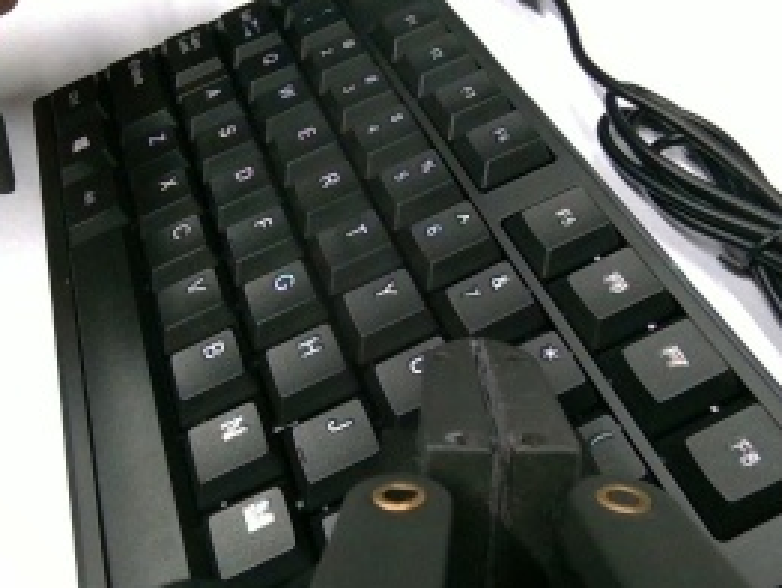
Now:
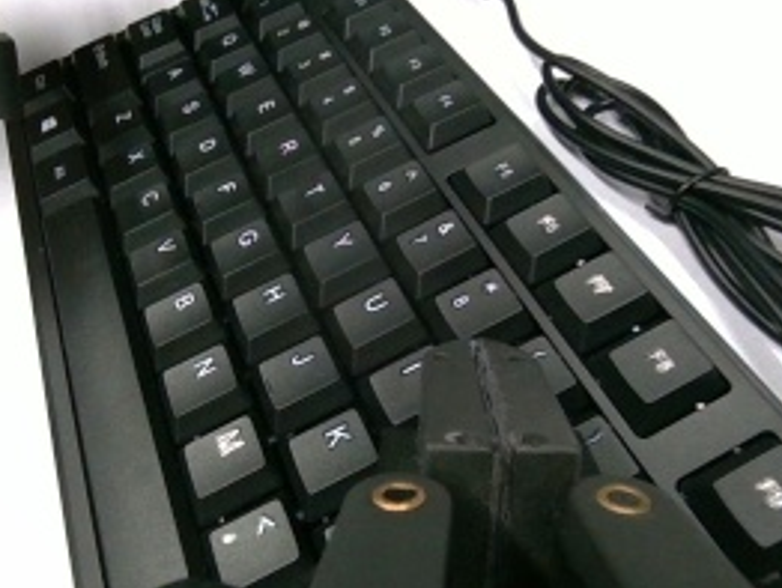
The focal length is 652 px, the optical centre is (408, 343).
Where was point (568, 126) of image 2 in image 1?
[633, 163]
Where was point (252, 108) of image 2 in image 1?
[292, 135]
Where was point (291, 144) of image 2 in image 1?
[332, 177]
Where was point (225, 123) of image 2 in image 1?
[263, 151]
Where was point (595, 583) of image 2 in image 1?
on the gripper
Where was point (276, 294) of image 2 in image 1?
[312, 346]
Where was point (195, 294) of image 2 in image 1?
[226, 341]
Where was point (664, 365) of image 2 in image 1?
[748, 457]
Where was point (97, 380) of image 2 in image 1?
[118, 432]
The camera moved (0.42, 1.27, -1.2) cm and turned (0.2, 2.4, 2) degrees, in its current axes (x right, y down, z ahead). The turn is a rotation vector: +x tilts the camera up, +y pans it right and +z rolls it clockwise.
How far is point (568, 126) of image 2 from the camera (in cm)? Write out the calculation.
In image 1: (633, 163)
Lens distortion: small
Corrected for the turn = (633, 163) rotated by (-0.2, -2.4, -2) degrees = (596, 161)
Shift in y = 161 - 126 = 35 px
Pixels from centre = 161 - 343 = -182 px
Depth = (focal length * move down - pixels from centre * move ahead) / shift = (652 * 1.27 - (-182) * (-1.2)) / 35 = (828.04 - 218.4) / 35 = 609.64 / 35 = 17.4 cm
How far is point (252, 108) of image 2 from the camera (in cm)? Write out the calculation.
In image 1: (292, 135)
Lens distortion: small
Corrected for the turn = (292, 135) rotated by (-0.2, -2.4, -2) degrees = (257, 140)
Shift in y = 140 - 108 = 32 px
Pixels from centre = 140 - 343 = -203 px
Depth = (focal length * move down - pixels from centre * move ahead) / shift = (652 * 1.27 - (-203) * (-1.2)) / 32 = (828.04 - 243.6) / 32 = 584.44 / 32 = 18.3 cm
